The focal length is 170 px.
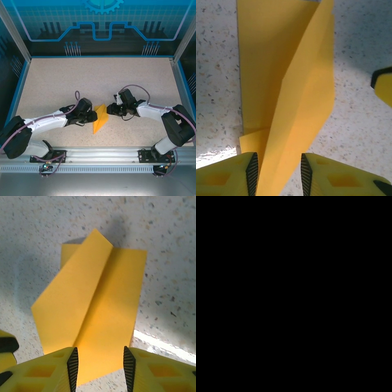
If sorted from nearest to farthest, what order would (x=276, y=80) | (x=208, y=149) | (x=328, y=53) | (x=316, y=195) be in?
(x=316, y=195)
(x=208, y=149)
(x=276, y=80)
(x=328, y=53)

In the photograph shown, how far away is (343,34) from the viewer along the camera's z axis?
0.18 meters

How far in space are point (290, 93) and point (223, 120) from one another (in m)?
0.06

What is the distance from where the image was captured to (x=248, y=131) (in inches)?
5.30

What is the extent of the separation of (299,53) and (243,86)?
5.4 cm

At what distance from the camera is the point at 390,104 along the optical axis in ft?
0.39

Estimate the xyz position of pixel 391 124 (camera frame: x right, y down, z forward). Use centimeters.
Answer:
(13.2, 3.6, 24.6)

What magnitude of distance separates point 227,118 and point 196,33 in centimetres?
6.2

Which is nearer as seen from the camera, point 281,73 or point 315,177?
point 315,177

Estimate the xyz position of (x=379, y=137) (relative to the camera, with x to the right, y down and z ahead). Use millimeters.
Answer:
(110, 51, 234)

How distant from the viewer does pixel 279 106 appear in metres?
0.14

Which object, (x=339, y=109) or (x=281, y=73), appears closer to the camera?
(x=281, y=73)

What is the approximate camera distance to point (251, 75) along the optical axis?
0.430ft

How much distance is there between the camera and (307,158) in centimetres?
8.1

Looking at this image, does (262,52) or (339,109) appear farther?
(339,109)

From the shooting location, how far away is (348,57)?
0.609ft

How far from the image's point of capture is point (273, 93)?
14.3cm

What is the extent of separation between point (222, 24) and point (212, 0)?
1.6 centimetres

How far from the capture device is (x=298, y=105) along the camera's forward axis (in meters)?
0.16

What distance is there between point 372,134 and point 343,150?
2.01 inches

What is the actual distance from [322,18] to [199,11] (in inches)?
3.97

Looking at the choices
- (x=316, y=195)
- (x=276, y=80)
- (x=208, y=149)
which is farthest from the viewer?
(x=276, y=80)

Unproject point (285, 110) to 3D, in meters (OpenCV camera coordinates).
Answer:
(-0.007, 0.010, 0.148)
